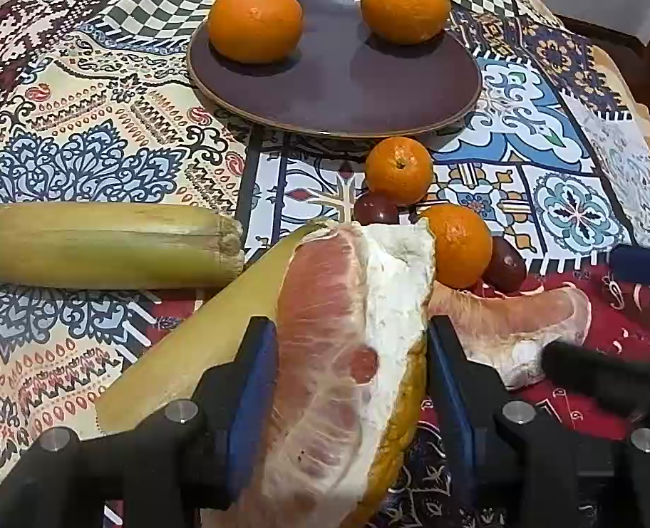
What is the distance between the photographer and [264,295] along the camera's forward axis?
0.145 metres

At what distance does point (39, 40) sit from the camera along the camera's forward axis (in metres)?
0.255

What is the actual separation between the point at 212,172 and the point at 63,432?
0.530 ft

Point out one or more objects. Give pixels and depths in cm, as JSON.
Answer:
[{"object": "purple plate", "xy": [345, 80], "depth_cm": 26.6}, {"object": "large pomelo wedge", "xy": [338, 372], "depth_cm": 10.9}]

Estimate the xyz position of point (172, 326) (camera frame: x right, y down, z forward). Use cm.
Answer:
(-5.9, 2.5, 16.4)

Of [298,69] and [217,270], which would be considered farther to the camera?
[298,69]

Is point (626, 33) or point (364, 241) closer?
point (364, 241)

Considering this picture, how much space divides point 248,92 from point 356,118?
2.55 inches

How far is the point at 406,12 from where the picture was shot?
0.859 ft

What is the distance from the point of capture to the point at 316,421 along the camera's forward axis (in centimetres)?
10.2

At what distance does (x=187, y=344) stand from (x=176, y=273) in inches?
1.48

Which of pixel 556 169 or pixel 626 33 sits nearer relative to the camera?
pixel 556 169

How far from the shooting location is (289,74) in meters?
0.263

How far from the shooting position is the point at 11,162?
185 millimetres

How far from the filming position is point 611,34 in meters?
1.655

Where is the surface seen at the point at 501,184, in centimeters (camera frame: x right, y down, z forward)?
(9.6, -4.2, 22.3)

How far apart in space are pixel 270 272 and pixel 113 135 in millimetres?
136

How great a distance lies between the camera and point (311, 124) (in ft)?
0.735
